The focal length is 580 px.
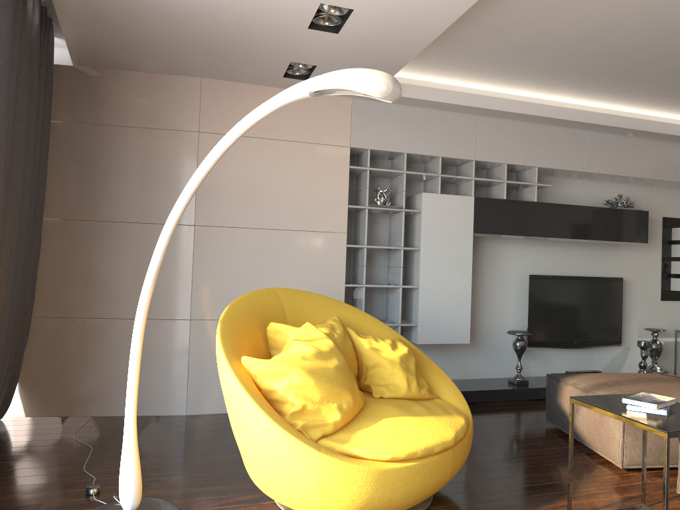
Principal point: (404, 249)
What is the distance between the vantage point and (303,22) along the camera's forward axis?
330cm

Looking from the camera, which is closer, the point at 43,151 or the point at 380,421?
the point at 380,421

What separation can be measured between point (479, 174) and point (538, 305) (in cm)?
137

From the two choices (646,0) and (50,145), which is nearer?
(646,0)

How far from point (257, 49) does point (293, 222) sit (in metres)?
1.35

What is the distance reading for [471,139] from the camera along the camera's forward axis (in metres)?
5.11

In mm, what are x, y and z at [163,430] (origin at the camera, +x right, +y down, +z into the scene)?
(-1605, 1206, 3883)

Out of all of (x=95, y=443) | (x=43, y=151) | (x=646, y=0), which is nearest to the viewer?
(x=646, y=0)

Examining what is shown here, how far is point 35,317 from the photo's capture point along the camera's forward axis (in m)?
4.11

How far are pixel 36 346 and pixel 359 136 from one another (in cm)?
282

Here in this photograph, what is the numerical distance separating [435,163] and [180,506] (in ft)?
11.0

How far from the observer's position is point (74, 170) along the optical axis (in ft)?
13.7

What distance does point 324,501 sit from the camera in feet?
7.46

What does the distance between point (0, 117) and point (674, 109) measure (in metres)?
5.20

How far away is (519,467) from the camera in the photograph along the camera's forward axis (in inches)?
134

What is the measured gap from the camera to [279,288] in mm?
3288

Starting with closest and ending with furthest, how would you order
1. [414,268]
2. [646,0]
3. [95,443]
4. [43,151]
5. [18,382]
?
[646,0] < [95,443] < [43,151] < [18,382] < [414,268]

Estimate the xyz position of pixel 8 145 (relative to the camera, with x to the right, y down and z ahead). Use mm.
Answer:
(-1964, -514, 2904)

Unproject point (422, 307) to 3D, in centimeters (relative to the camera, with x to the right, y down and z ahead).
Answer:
(15, 49, 493)

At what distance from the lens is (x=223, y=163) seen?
173 inches

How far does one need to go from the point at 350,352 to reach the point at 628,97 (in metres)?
3.55

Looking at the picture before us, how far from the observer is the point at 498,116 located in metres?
5.17

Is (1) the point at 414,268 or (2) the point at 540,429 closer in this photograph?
(2) the point at 540,429
